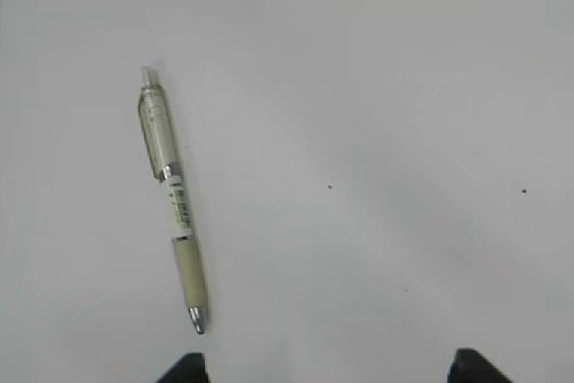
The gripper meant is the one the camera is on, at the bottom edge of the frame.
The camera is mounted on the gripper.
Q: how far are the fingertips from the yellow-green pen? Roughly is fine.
8 in

